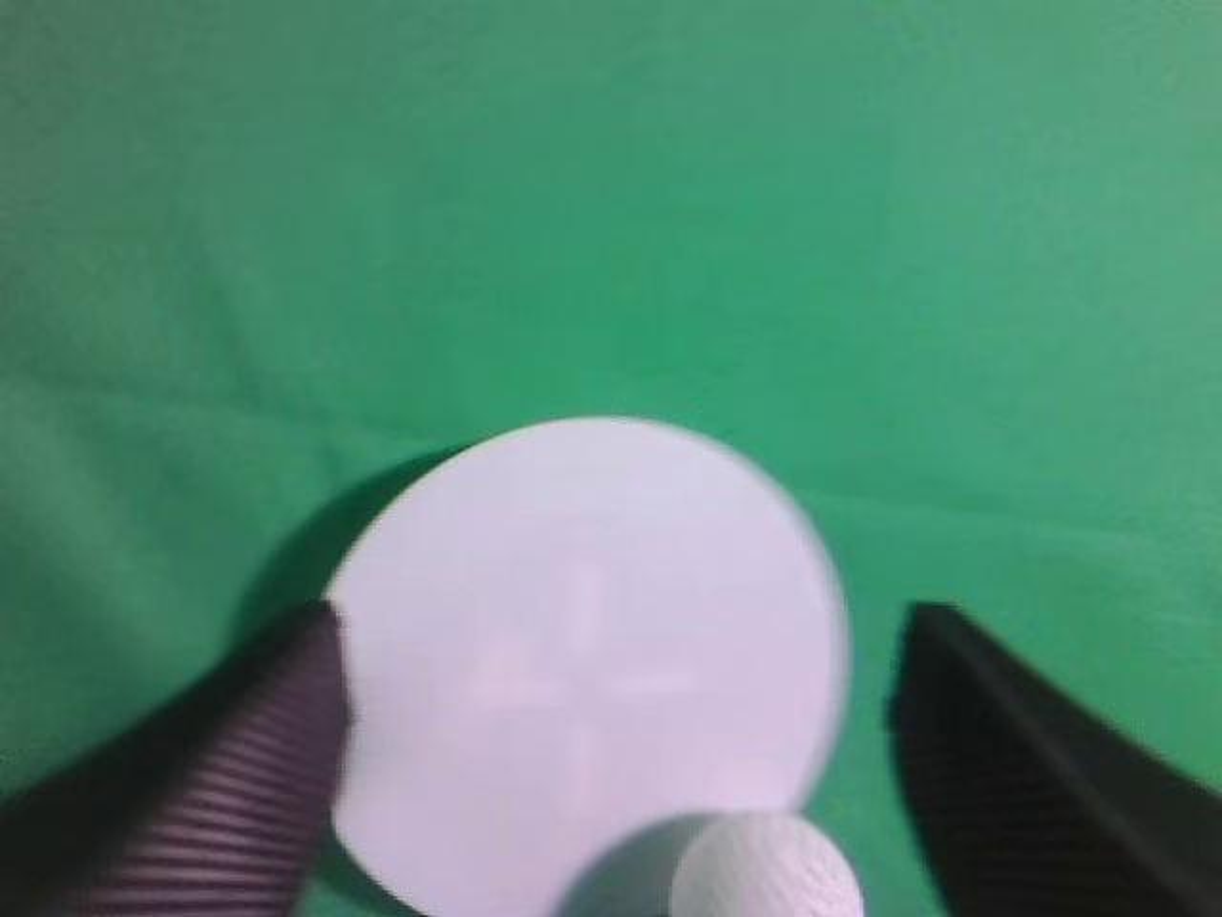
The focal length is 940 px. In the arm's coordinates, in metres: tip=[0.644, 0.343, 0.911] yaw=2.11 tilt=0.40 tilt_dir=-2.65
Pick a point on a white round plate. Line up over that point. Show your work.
White round plate: pixel (596, 635)
Where the gripper would land: (613, 577)
Offset right in the image: about -0.004 m
Offset up in the image: about -0.014 m
Image right, in the arm's axes = (cos(yaw), sin(yaw)) = (cos(2.11), sin(2.11)) = (-0.513, 0.858)
Image up, in the arm's axes = (-sin(yaw), cos(yaw)) = (-0.858, -0.513)
Move = offset right * image right + offset up * image up = -0.004 * (-0.513, 0.858) + (-0.014) * (-0.858, -0.513) = (0.014, 0.004) m
Target = tip + move = (0.644, 0.343) + (0.014, 0.004) = (0.658, 0.347) m
Distance to move = sqrt(0.014^2 + 0.004^2) = 0.015 m
Already lined up (within 0.02 m)? 0.015 < 0.02, so yes
